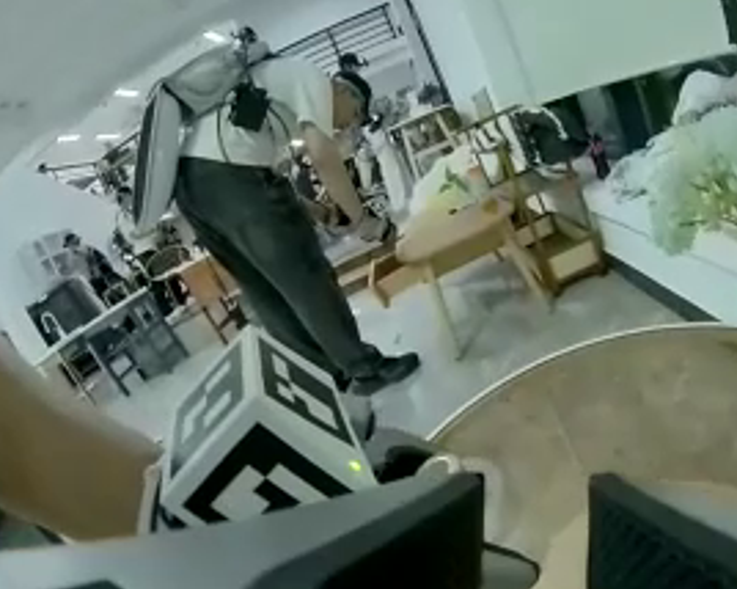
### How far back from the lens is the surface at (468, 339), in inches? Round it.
71 in

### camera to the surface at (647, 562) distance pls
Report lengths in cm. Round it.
7 cm

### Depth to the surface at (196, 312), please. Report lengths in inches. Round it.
178 in

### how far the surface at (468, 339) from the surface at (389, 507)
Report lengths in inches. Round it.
70 in

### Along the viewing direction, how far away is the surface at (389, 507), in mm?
84 mm

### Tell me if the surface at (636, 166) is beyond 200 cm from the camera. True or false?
false

